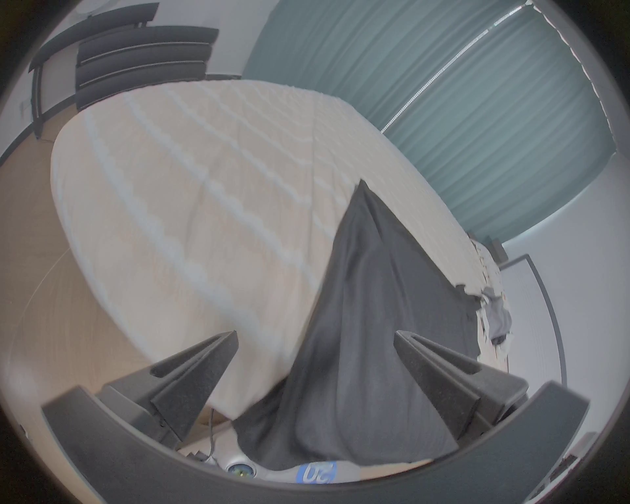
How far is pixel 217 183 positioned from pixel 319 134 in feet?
1.06

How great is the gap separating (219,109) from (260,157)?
0.15 meters

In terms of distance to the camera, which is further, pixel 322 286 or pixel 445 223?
pixel 445 223

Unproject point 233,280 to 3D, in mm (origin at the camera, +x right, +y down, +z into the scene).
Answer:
(-68, 24, 136)

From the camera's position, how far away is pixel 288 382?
0.12 meters

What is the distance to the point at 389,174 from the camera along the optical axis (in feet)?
1.72

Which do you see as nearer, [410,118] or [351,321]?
[351,321]

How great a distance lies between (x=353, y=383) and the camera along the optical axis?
0.14 m

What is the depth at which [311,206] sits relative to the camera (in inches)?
8.95

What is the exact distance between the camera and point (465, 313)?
379 mm

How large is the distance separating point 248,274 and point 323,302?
7.5 centimetres

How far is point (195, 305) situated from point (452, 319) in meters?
0.48

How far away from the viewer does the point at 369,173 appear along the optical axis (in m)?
0.42

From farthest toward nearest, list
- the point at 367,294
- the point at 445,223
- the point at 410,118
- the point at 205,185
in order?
1. the point at 410,118
2. the point at 445,223
3. the point at 367,294
4. the point at 205,185

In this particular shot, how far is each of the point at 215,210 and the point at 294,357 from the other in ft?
0.52

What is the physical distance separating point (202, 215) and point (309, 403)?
19.7 centimetres

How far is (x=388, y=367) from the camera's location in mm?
171

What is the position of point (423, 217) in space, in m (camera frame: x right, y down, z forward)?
(0.374, -0.120, 0.517)

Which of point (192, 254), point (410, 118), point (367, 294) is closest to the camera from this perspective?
point (192, 254)

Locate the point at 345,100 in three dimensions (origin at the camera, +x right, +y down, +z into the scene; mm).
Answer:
(278, -1346, 1189)

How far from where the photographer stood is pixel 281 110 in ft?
1.10

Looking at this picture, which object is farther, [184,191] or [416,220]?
[416,220]

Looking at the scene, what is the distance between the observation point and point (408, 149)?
1245 millimetres
